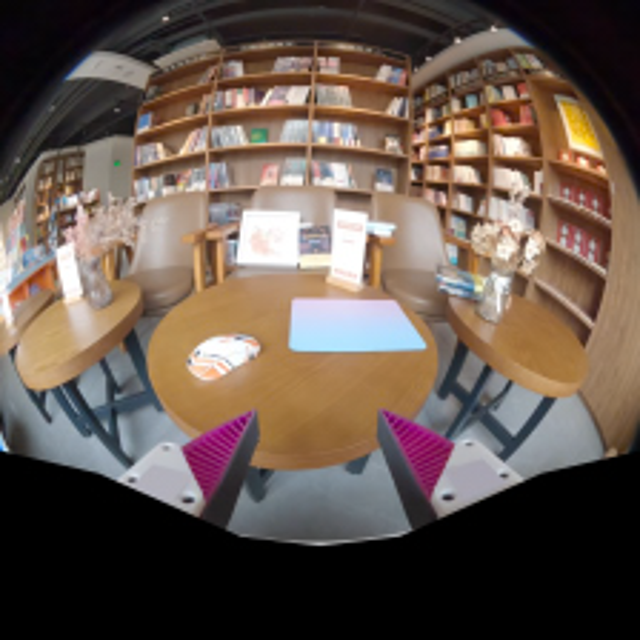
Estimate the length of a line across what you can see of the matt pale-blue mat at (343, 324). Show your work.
True span: about 26.2 cm
Edges: (290, 324), (410, 324)
Span in the image = 410 - 290 = 120 px
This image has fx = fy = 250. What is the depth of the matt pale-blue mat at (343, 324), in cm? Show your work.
Distance from the camera = focal length * true span / span in the image = 250 * 26.2 / 120 = 54.6 cm
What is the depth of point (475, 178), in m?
2.067
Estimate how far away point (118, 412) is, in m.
0.678
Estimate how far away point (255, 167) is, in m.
1.928
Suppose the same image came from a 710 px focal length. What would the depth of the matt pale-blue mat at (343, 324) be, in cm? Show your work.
Distance from the camera = focal length * true span / span in the image = 710 * 26.2 / 120 = 155.0 cm
